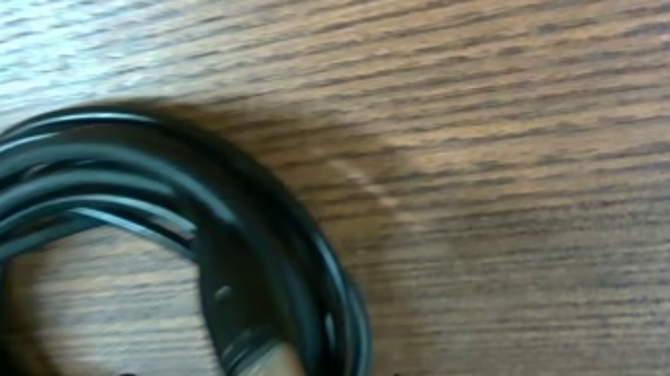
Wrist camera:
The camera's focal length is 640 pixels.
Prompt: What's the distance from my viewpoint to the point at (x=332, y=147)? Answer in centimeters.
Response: 11.7

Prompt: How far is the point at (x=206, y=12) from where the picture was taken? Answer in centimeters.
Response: 11.3

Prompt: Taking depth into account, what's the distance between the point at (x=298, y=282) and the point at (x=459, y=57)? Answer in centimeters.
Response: 4.7

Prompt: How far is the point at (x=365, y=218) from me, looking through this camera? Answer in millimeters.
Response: 120

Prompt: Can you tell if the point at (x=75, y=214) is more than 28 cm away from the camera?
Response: No

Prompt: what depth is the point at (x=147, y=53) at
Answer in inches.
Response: 4.6

